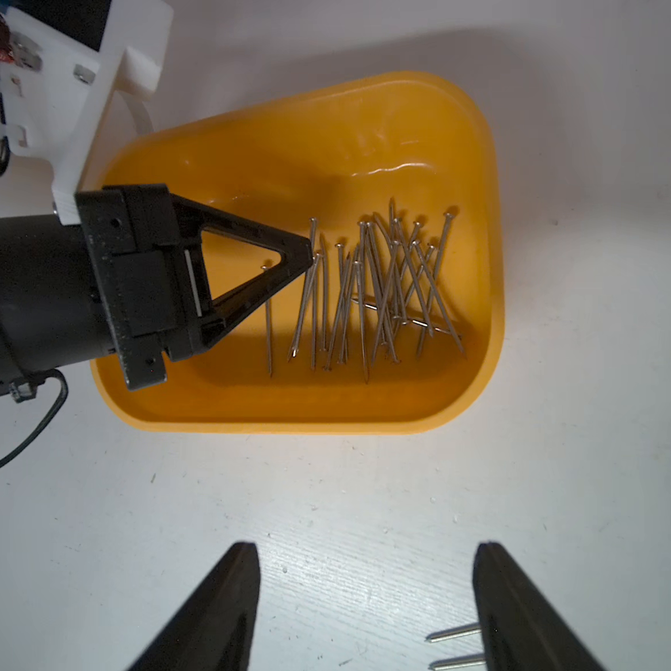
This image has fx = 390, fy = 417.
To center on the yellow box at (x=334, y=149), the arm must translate left.
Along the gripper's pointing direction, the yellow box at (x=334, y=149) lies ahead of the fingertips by 20 centimetres.
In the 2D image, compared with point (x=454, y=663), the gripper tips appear higher.
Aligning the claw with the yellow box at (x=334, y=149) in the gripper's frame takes 2 centimetres to the left and 8 centimetres up.
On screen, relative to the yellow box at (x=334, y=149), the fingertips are lower.
